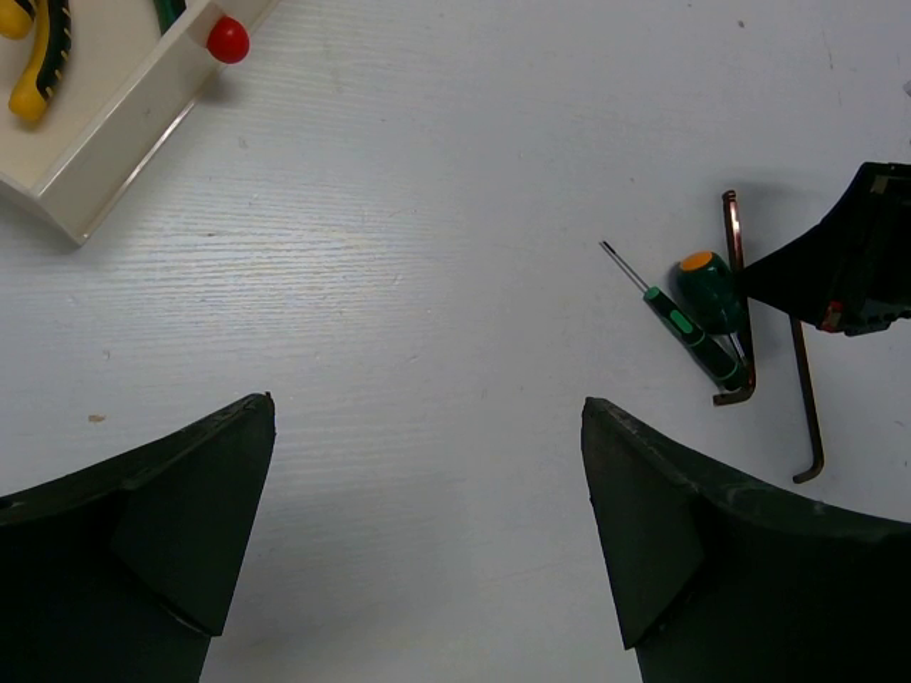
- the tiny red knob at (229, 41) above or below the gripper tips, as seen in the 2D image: above
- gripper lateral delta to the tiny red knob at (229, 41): 0.092 m left
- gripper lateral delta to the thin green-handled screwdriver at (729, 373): 0.206 m right
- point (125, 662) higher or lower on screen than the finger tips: lower
